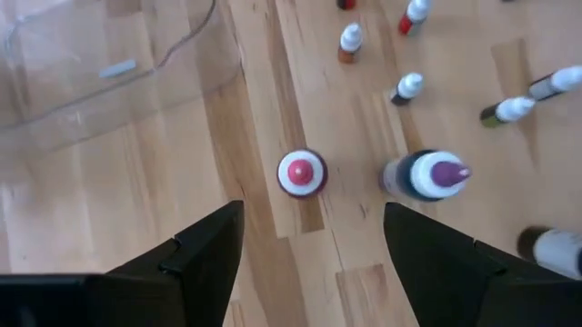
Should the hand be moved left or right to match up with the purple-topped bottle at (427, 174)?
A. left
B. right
B

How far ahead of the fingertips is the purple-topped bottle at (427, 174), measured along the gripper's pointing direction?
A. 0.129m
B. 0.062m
B

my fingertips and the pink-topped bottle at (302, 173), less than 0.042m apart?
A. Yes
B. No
B

